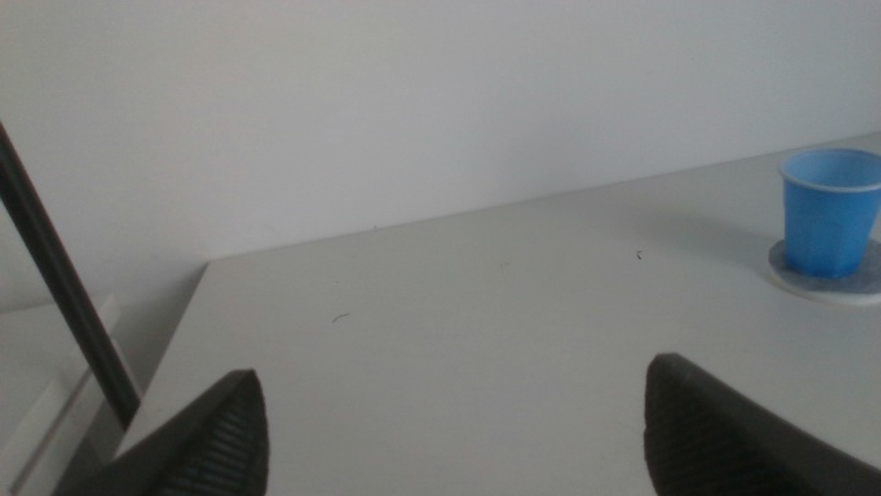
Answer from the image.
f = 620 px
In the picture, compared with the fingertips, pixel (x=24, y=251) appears higher.
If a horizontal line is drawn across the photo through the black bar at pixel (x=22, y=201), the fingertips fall below it.
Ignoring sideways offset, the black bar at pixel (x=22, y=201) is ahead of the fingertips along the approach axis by 290mm.
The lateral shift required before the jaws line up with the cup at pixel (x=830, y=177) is 282mm right.
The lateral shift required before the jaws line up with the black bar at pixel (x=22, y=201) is 274mm left.
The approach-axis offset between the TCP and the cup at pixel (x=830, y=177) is 346mm.
